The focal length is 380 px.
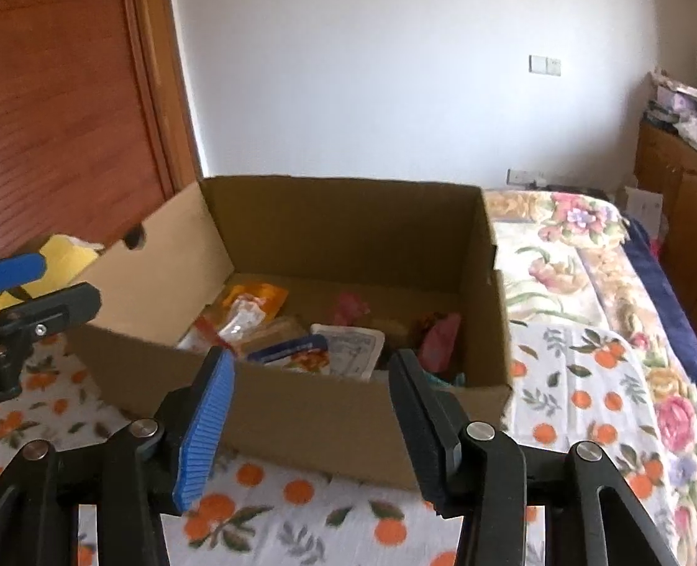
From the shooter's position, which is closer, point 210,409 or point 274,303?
point 210,409

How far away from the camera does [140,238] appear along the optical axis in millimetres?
313

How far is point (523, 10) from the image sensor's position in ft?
4.363

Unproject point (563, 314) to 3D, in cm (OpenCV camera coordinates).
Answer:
(47.2, 7.4, 74.1)

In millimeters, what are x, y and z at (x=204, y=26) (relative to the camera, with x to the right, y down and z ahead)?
(-776, -1430, 1671)

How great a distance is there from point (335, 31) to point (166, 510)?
2010 millimetres

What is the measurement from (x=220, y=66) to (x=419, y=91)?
1.112 meters

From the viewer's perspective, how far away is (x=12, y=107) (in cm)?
52.3

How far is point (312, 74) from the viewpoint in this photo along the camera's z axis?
69.58 inches

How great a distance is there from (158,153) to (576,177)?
1.984 meters

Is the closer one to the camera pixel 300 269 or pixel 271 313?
pixel 271 313

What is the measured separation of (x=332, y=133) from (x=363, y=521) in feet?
6.493

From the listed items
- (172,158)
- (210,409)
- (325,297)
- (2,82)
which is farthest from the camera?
(172,158)

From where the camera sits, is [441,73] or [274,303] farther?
[441,73]

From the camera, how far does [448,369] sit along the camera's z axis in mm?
300

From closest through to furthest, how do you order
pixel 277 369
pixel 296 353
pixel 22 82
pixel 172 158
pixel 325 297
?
pixel 277 369 < pixel 296 353 < pixel 325 297 < pixel 22 82 < pixel 172 158

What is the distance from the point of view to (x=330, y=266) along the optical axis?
419 mm

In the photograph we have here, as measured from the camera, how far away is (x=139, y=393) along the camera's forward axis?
0.799 ft

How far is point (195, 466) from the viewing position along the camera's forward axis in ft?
0.249

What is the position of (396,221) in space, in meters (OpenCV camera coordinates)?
(0.047, -0.059, 0.369)

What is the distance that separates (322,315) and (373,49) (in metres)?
1.714

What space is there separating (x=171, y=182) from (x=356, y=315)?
1.070m

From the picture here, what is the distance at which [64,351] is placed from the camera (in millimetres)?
342
